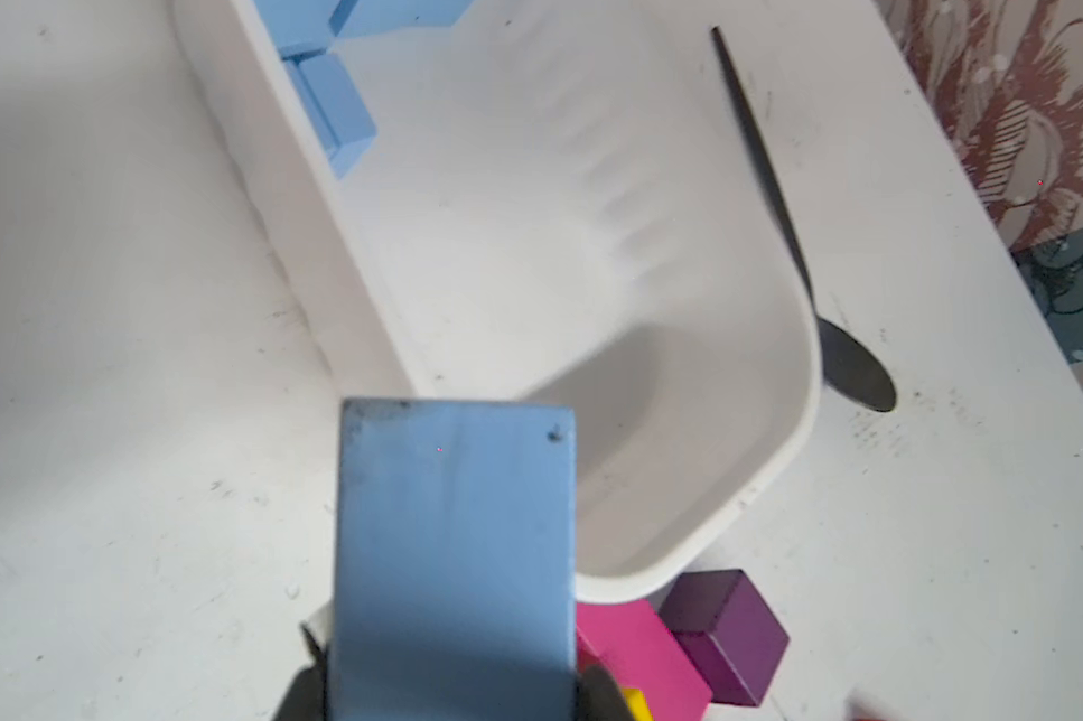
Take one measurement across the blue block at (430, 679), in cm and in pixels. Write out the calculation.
Real size ≈ 2.8 cm
Opposite edges: (329, 679), (575, 679)
Size in pixels = 575 − 329 = 246 px
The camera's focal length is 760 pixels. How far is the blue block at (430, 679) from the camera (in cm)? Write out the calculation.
Distance = focal length × real size ÷ size in pixels = 760 × 2.8 ÷ 246 = 8.7 cm
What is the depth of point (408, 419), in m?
0.089
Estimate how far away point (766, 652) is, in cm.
25.4
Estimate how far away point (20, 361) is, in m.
0.197
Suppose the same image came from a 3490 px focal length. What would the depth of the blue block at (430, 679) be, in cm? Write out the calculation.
Distance = focal length × real size ÷ size in pixels = 3490 × 2.8 ÷ 246 = 39.7 cm
